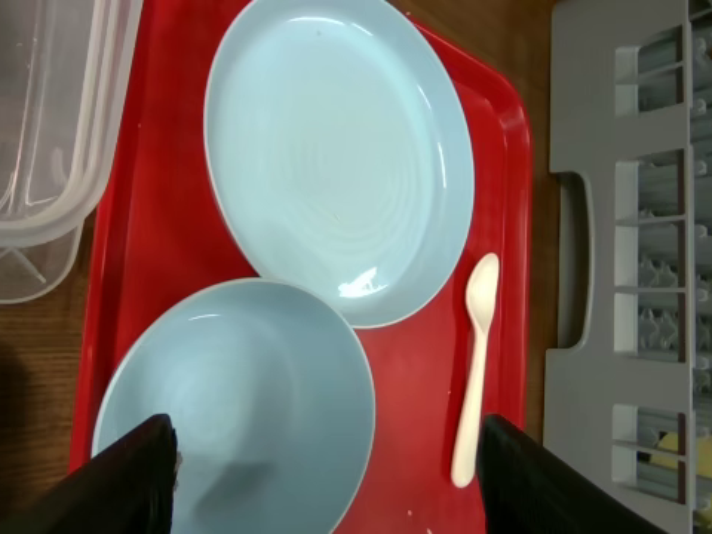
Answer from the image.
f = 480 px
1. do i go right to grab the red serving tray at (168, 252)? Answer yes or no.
No.
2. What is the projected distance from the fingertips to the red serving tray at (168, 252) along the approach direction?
About 12.4 centimetres.
